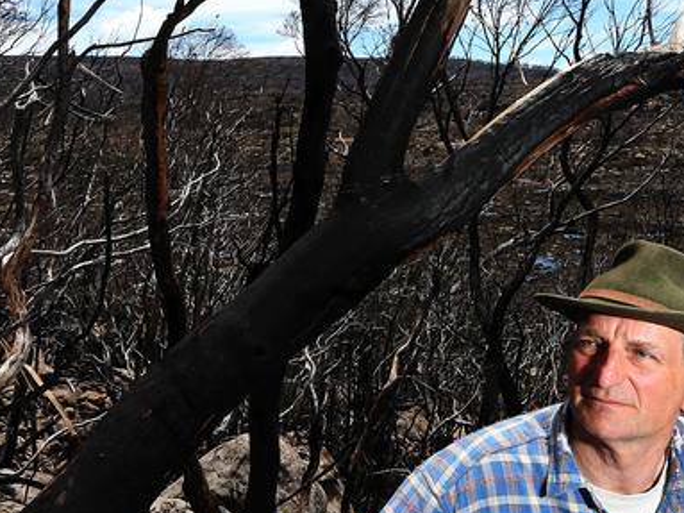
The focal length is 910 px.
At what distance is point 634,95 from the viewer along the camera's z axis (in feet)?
8.39

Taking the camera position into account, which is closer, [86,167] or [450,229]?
[450,229]

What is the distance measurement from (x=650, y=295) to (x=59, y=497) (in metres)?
1.32

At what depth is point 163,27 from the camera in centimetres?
213

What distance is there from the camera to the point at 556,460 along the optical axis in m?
1.67

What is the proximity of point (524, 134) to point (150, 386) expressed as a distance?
1.12 meters

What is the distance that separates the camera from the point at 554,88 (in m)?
2.42

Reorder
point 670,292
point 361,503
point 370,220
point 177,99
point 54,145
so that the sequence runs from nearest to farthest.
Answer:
point 670,292, point 370,220, point 54,145, point 361,503, point 177,99

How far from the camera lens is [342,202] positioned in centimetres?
216

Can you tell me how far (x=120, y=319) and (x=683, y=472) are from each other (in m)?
7.70

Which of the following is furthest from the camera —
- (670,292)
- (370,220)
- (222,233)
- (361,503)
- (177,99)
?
(177,99)

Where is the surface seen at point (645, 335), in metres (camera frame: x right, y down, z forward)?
(0.56, 0.14, 1.68)

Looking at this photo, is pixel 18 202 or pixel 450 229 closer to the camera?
pixel 450 229

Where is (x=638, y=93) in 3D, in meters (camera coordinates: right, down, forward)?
(0.83, -0.46, 2.56)

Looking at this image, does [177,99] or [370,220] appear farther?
[177,99]

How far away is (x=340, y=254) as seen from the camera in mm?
2102

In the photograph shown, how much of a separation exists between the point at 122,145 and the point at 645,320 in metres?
13.4

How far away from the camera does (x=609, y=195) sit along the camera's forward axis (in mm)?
25146

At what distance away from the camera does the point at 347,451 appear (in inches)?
206

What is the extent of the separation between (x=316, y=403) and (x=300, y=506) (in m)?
0.65

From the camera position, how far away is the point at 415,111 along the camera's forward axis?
7.33 ft

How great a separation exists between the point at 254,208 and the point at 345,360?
439 cm

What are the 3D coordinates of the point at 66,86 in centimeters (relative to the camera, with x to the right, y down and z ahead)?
(-85, -52, 281)
